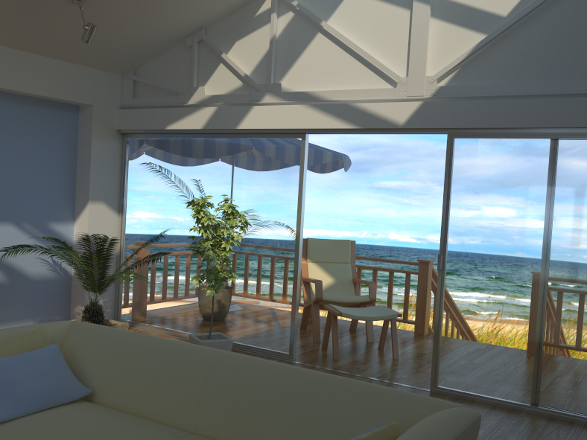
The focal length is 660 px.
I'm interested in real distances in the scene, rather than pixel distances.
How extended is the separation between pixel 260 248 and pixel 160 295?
1.31m

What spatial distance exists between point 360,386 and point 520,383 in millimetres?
2376

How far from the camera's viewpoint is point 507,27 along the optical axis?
15.4ft

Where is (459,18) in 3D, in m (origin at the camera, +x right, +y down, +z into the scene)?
(1.25, -1.51, 4.94)

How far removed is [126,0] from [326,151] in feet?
8.66

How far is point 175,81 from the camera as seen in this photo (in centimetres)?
644

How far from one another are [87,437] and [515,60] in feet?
12.3

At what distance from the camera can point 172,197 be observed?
649 cm

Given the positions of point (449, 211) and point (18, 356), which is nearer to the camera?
point (18, 356)

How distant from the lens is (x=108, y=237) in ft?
20.2

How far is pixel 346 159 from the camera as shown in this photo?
766 cm

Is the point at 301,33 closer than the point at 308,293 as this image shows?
Yes

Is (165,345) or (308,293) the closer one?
(165,345)

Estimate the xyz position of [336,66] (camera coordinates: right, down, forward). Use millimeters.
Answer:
(356, -1275, 5499)

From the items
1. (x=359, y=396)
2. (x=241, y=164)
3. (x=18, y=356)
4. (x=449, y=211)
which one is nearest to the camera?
(x=359, y=396)

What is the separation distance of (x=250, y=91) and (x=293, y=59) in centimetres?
51

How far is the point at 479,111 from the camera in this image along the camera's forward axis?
4764 millimetres

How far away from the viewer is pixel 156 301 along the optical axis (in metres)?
6.61

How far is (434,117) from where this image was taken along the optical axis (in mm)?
4943

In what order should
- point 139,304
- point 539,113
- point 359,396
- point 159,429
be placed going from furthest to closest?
point 139,304
point 539,113
point 159,429
point 359,396

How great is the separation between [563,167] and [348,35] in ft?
6.69

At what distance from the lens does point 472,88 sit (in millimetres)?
4837

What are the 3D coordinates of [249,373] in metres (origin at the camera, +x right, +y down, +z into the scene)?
(-0.20, 0.70, 2.99)
